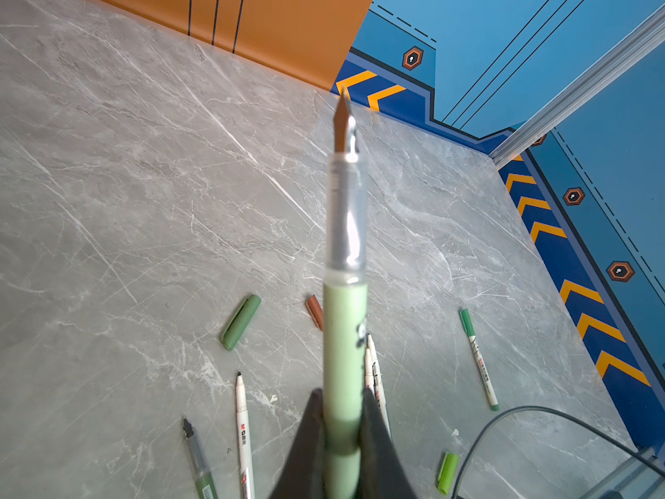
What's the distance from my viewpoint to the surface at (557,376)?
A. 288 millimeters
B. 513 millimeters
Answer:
B.
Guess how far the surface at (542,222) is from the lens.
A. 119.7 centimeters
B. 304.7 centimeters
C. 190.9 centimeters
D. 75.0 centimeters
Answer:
D.
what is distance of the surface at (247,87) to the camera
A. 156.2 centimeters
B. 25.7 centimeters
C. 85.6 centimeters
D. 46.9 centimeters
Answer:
D.
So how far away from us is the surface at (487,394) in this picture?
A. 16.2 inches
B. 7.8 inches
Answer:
A.
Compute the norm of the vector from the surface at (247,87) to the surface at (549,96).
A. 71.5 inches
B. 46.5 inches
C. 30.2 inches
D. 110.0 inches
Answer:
C.
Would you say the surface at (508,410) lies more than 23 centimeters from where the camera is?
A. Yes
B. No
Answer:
A.
